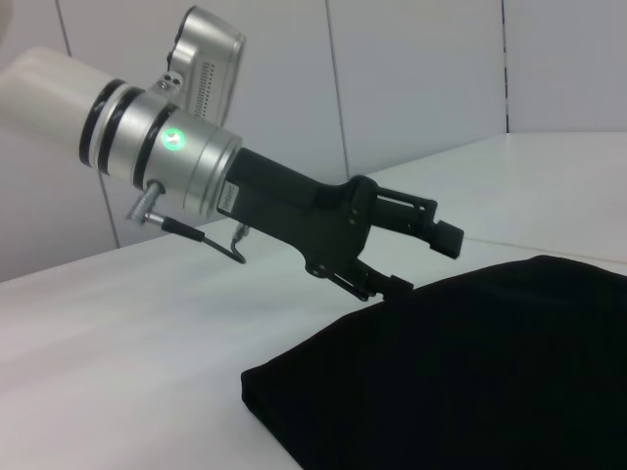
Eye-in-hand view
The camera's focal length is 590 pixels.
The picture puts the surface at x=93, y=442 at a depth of 35.2cm.
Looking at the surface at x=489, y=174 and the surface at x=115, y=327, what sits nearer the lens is the surface at x=115, y=327.
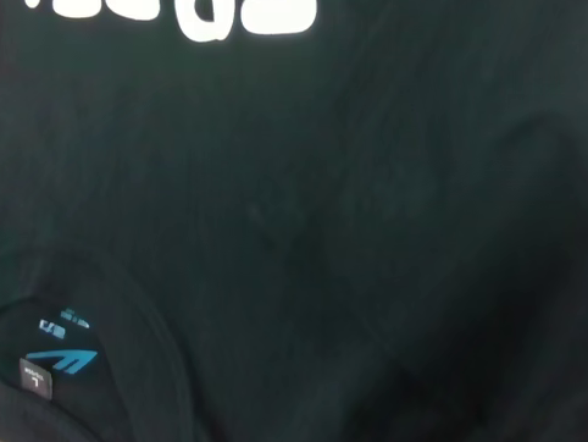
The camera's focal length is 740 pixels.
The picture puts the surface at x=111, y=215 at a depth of 31.8cm.
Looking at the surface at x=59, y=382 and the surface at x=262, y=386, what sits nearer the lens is the surface at x=262, y=386.
